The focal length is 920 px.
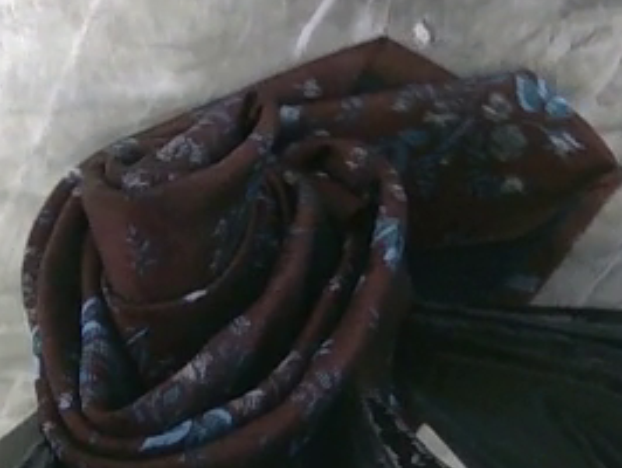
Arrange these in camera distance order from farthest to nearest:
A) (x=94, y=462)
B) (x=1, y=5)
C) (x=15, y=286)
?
(x=15, y=286) → (x=1, y=5) → (x=94, y=462)

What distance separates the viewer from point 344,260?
0.140 m

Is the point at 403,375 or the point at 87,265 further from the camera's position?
the point at 403,375

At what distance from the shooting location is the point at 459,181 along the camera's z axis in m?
0.162

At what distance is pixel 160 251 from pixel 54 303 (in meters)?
0.019

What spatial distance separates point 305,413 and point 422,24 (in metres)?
0.076

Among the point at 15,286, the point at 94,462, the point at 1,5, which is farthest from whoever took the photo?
the point at 15,286

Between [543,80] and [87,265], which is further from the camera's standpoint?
[543,80]

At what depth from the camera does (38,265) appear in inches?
5.54

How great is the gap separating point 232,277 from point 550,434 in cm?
5.8

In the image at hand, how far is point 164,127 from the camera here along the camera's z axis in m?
0.156

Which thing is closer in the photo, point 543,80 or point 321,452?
point 321,452

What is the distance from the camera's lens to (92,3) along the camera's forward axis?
0.153m

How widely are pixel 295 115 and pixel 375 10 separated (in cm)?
2.5

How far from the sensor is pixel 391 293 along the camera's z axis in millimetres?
139

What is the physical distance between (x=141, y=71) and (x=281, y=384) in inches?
2.52

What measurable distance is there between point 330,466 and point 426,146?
0.187 ft

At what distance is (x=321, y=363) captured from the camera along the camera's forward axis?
129 mm

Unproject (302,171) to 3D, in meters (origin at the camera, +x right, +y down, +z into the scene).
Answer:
(-0.001, -0.010, 0.144)

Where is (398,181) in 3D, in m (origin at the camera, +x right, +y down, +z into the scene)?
(0.013, -0.008, 0.144)

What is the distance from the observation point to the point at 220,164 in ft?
0.441

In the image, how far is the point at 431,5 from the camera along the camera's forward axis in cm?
16.4

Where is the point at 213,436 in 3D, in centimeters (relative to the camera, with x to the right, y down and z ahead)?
(-1.3, 2.7, 12.2)
